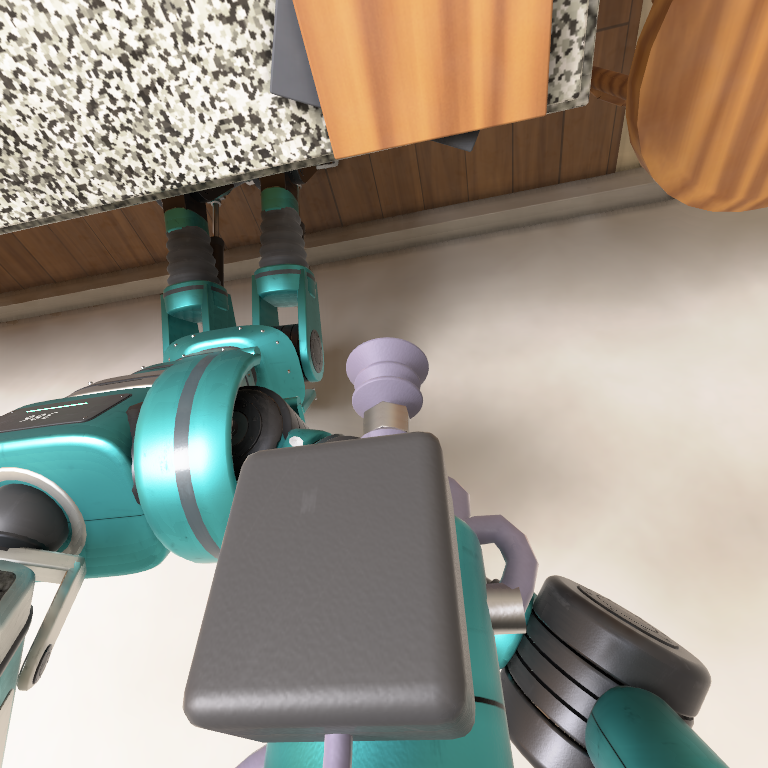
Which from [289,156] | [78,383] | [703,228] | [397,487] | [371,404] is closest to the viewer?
[397,487]

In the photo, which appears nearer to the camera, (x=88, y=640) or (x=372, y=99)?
(x=372, y=99)

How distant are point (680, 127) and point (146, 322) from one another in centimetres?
137.6

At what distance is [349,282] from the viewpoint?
4.240 feet

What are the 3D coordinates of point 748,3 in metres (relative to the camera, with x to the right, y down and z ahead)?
(0.393, -0.410, 0.484)

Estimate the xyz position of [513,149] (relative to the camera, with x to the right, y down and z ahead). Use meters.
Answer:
(0.356, -0.644, 1.233)

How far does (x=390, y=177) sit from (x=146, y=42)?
1051mm

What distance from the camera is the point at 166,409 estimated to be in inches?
13.24

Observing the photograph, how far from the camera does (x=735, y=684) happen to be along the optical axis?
1.766 feet

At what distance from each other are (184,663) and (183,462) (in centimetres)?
54.6

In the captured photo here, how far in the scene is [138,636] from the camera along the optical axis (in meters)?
0.728

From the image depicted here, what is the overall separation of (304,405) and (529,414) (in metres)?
0.425

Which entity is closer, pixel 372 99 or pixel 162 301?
pixel 372 99

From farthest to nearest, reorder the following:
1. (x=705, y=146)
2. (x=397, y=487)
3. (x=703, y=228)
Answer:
1. (x=703, y=228)
2. (x=705, y=146)
3. (x=397, y=487)

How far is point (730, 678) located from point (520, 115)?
0.673m

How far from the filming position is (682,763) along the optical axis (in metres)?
0.167

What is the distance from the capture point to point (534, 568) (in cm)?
8.8

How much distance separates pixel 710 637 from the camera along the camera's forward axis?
57.3 cm

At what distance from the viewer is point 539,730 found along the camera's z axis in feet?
0.755

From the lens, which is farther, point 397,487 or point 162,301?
point 162,301

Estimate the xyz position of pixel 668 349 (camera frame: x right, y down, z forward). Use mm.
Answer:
(567, -69, 894)

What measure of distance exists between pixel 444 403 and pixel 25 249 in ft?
4.902

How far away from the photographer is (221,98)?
13.56 inches
